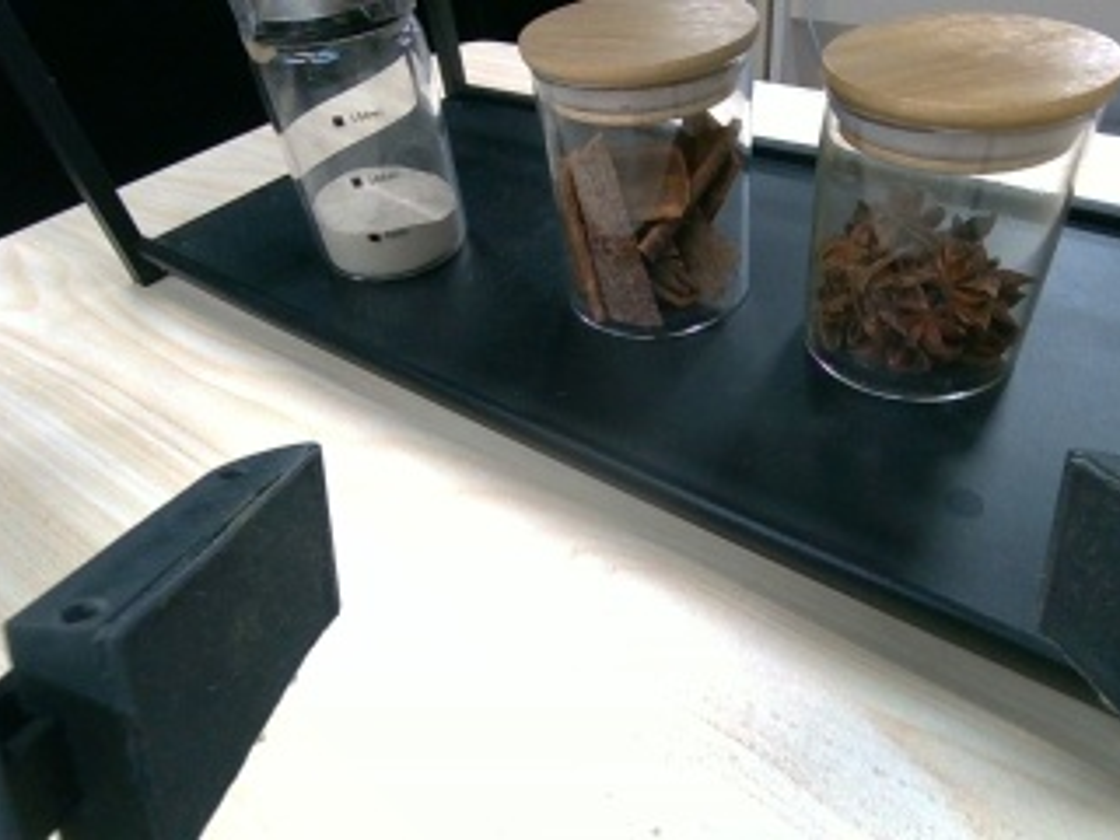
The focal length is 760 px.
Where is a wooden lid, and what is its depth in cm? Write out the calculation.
Position in the image: (603, 43)
Edges: (519, 43), (750, 43)
Apparent size = 750 - 519 = 231 px
True size: about 6.4 cm
Distance from the camera = focal length * true size / apparent size = 760 * 6.4 / 231 = 21.1 cm
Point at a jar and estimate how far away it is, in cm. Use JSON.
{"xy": [971, 96], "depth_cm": 16.4}
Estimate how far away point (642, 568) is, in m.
0.20
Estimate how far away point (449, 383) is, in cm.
23.6
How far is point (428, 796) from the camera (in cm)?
15.8
